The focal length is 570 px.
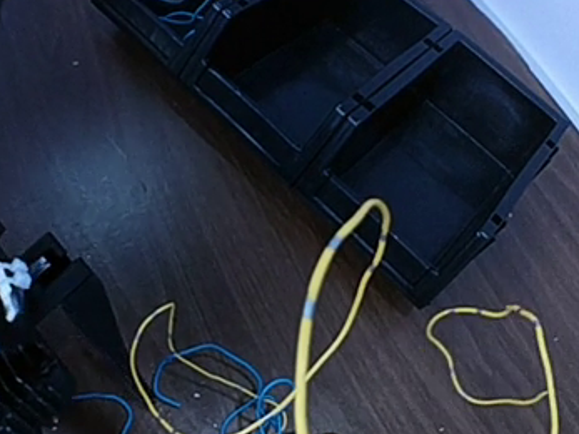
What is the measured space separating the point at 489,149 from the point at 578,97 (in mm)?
159

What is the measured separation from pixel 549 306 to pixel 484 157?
0.138 meters

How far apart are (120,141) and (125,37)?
0.353ft

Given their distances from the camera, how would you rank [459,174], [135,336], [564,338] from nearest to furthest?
[135,336] → [564,338] → [459,174]

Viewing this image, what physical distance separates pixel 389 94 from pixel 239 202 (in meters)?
0.131

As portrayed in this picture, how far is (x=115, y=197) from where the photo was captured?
1.279 ft

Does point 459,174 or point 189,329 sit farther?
point 459,174

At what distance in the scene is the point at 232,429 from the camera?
33.5cm

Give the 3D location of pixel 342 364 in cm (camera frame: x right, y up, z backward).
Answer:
(3.5, -9.8, -36.6)

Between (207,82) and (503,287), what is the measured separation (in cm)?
27.1

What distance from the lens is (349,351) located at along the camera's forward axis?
0.371 m

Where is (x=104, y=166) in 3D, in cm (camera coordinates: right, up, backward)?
(-13.5, 3.6, -39.9)

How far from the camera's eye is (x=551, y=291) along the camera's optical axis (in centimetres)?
41.9

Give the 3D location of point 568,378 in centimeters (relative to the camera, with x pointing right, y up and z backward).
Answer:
(21.1, -12.8, -38.8)

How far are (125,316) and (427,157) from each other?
266mm

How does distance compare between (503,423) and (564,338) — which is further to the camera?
(564,338)

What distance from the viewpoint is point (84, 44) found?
445mm

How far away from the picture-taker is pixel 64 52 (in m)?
0.438

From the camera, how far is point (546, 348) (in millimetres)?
396

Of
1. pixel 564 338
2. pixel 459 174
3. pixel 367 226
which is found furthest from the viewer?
pixel 459 174

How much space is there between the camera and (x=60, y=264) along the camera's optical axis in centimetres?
24.2

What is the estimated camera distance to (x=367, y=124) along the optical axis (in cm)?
38.1

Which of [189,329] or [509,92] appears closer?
[189,329]
